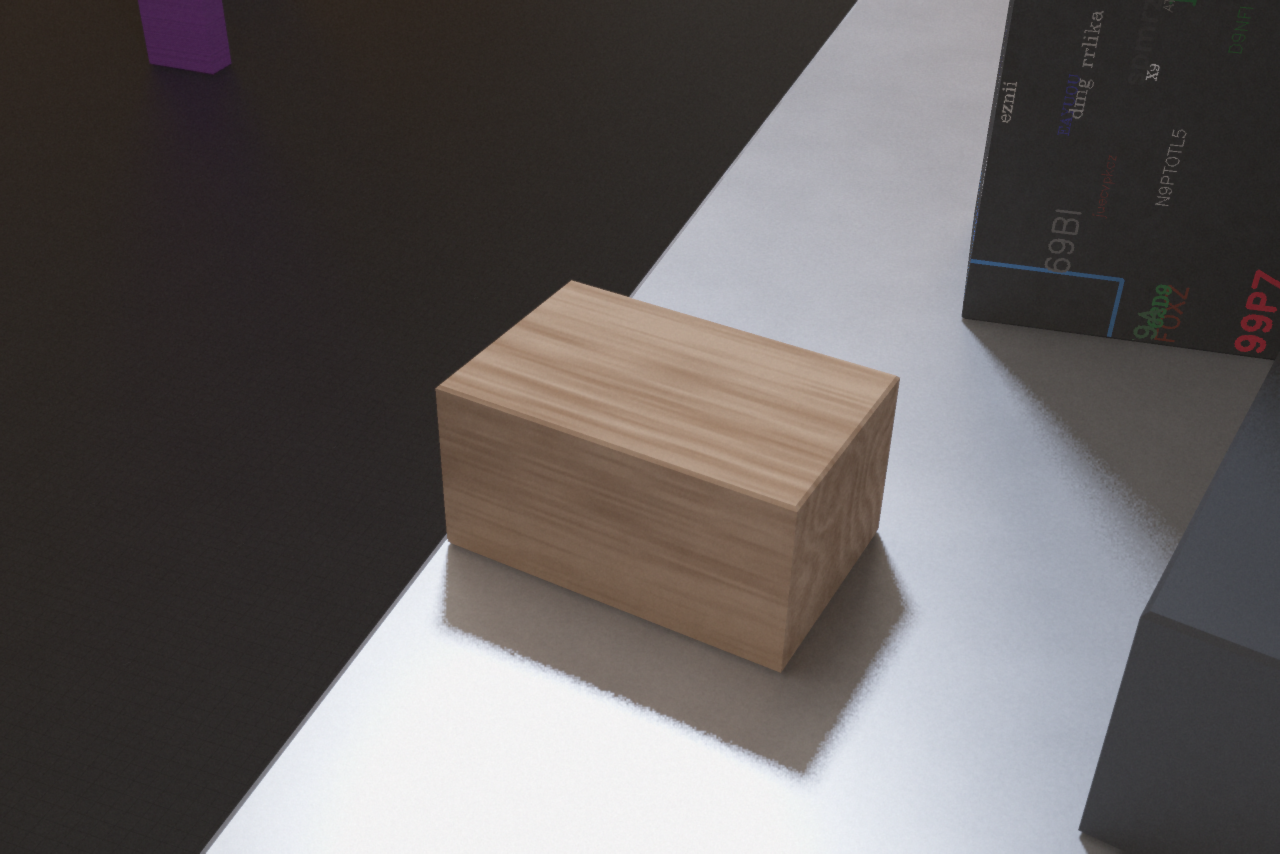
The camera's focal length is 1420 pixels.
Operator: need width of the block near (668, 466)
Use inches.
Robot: 2.0 inches.
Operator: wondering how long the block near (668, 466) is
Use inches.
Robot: 2.9 inches.
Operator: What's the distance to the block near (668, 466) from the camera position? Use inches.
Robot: 8.1 inches.
